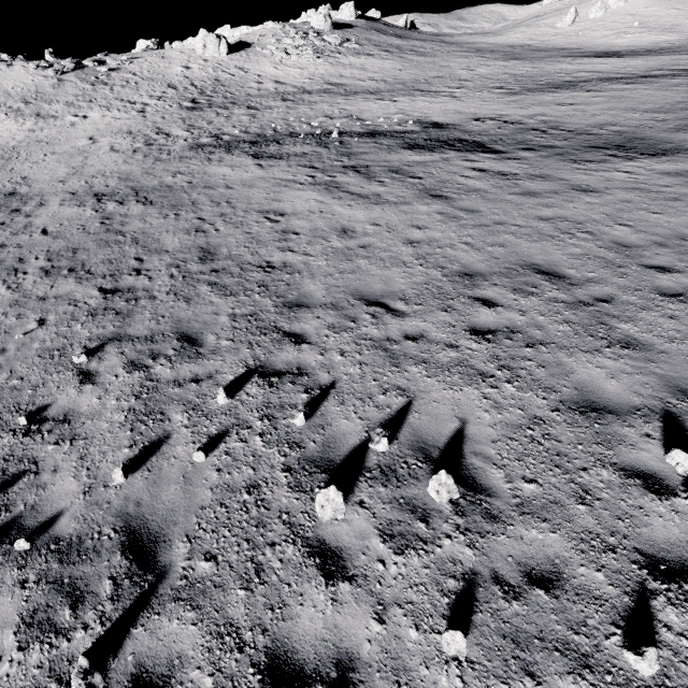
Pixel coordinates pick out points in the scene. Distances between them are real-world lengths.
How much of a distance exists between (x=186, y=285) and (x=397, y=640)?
8508 mm

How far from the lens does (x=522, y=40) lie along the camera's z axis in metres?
58.0

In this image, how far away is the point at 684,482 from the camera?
431 centimetres

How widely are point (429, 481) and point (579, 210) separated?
33.5 ft

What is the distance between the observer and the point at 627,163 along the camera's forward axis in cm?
1291

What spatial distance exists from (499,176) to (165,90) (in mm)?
36474

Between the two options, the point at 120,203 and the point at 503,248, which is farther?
the point at 120,203

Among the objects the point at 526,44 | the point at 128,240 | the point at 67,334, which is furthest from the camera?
the point at 526,44

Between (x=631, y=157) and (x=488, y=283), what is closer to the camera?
(x=488, y=283)

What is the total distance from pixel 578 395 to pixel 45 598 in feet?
24.9

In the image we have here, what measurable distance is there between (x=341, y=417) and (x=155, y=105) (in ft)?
124

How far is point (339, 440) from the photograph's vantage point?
5.18 m

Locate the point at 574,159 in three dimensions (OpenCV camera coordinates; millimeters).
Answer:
(9253, -7398, 13805)

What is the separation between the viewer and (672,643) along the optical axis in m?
3.24

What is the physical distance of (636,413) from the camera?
5.09 metres

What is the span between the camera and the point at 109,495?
15.9 feet

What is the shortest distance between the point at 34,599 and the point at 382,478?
4282mm

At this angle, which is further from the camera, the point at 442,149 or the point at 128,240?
the point at 442,149

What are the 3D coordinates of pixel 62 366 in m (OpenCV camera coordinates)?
(-5.71, 0.45, 6.99)

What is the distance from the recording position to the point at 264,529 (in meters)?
4.32

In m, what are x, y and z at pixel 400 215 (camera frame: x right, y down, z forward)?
(1.84, -4.19, 11.21)

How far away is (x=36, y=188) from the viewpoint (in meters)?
16.8

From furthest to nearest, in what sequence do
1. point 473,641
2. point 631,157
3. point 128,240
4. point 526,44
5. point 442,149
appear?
point 526,44, point 442,149, point 631,157, point 128,240, point 473,641
